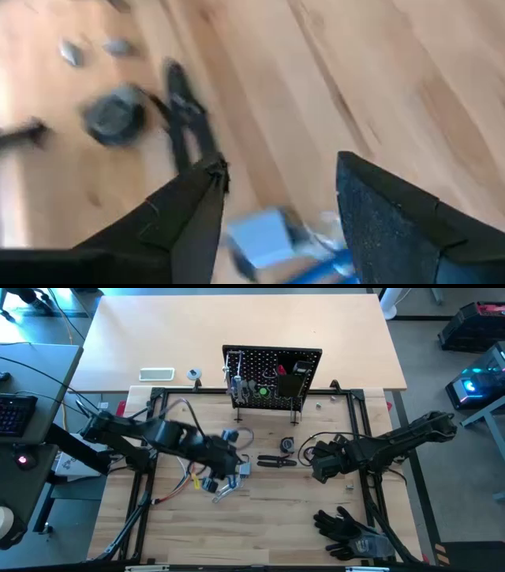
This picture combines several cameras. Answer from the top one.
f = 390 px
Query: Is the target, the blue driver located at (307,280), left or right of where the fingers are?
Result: Easy: right.
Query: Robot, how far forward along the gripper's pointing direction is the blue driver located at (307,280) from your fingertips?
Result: 168 millimetres along the approach axis.
